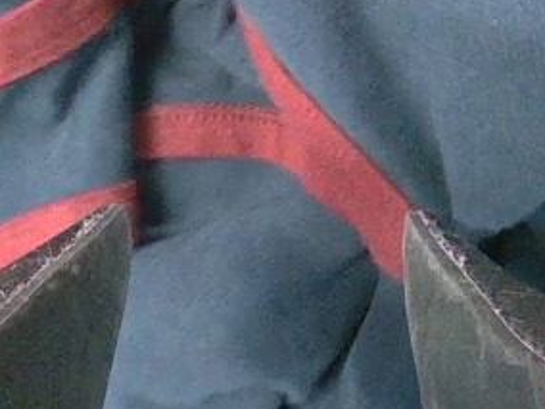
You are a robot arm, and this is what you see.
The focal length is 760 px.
- estimated depth of the point at column 27, row 360: 3.8 inches
- the point at column 150, row 210/the point at column 411, row 68 farther from lens: the point at column 150, row 210
- 3D distance between the point at column 27, row 360 and the point at column 150, row 210: 4.1 inches
